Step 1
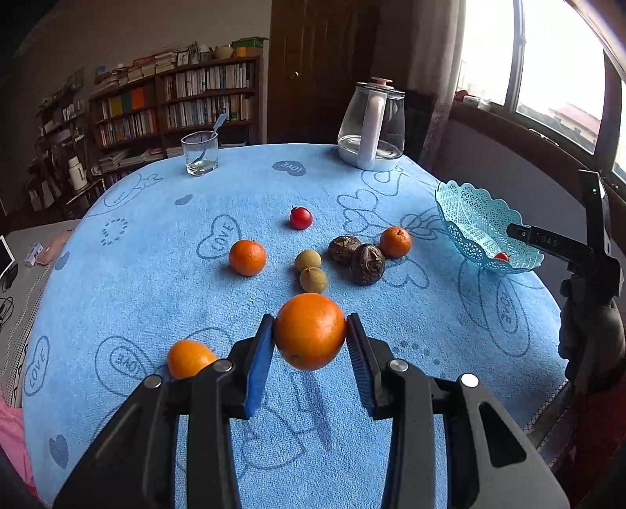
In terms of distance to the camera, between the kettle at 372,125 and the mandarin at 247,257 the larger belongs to the kettle.
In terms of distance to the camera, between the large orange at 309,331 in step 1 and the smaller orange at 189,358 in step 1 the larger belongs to the smaller orange.
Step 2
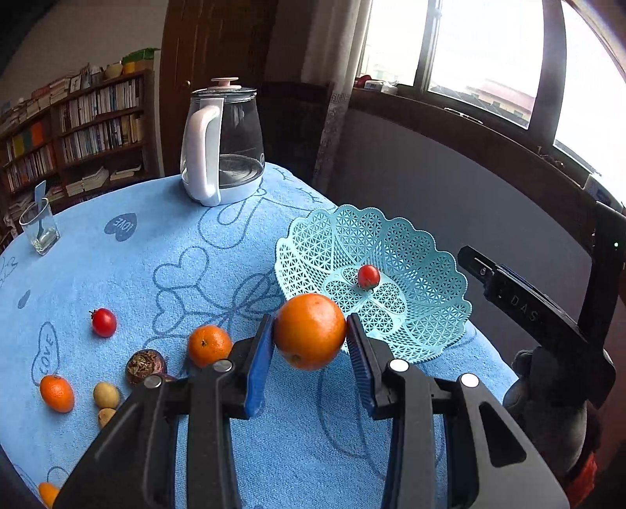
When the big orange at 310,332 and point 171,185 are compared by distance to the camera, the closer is the big orange at 310,332.
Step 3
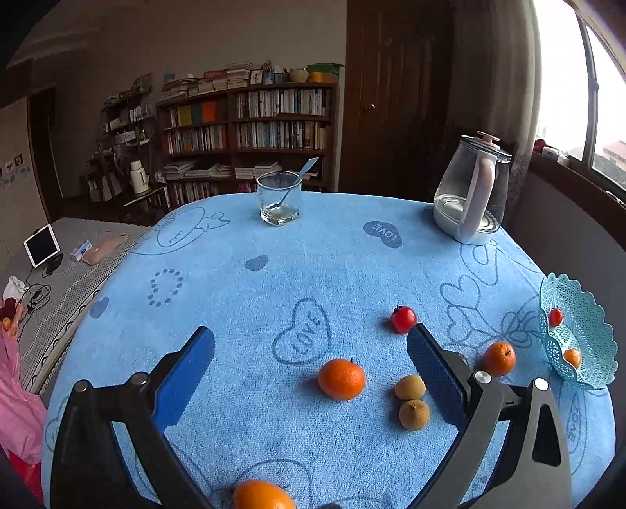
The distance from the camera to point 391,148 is 171.2 centimetres.
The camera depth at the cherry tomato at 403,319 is 23.1 centimetres.
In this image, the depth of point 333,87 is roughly 137.4 centimetres.
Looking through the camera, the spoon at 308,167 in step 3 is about 33.6 centimetres away.
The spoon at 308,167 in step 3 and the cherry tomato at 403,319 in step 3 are 24.4 centimetres apart.
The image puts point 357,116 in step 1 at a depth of 45.4 centimetres.
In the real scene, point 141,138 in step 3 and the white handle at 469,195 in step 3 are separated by 275.8 centimetres, point to point.
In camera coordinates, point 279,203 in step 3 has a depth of 38.1 centimetres.
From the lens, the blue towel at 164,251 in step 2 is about 26.9 centimetres away.
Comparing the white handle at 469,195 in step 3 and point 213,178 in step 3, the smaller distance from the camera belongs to the white handle at 469,195 in step 3.
